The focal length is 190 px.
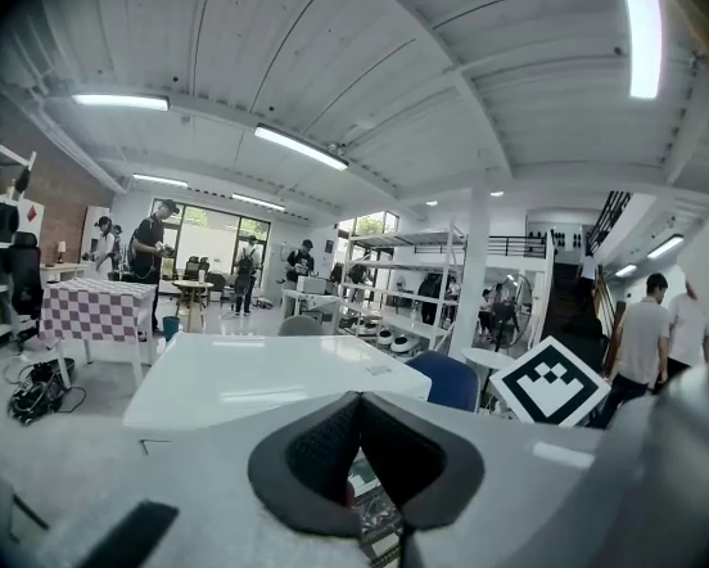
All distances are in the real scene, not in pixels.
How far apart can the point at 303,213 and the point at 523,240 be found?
8.03 metres

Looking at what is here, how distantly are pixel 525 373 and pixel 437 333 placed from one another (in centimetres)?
245.1

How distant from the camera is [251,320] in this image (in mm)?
3584

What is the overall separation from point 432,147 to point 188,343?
2.89 metres

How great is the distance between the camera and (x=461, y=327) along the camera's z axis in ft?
7.47

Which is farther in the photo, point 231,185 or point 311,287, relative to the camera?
point 231,185

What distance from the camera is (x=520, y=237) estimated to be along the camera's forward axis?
6046 mm

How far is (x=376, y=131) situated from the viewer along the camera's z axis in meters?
2.03

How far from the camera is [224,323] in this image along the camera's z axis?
3.12 metres

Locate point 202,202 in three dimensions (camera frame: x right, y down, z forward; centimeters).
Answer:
(-372.4, -204.2, 390.6)

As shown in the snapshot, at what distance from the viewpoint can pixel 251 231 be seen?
444.8 cm

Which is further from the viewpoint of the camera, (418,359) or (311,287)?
(311,287)

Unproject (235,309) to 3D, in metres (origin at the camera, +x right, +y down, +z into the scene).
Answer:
(-2.568, 0.518, 3.802)

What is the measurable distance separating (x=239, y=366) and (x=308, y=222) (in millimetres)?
5288

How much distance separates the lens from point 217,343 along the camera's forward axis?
0.30 metres

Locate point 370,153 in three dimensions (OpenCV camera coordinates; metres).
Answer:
(0.219, -1.869, 2.496)

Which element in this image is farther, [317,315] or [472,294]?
[317,315]

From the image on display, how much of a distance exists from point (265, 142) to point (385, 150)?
175.8cm

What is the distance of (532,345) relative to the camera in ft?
9.83

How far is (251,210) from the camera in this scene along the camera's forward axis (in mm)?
4401

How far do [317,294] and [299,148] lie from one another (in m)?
2.15

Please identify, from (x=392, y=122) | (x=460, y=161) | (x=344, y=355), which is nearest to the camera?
(x=344, y=355)

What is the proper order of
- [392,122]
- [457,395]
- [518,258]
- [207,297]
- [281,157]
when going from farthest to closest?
[518,258]
[207,297]
[281,157]
[392,122]
[457,395]
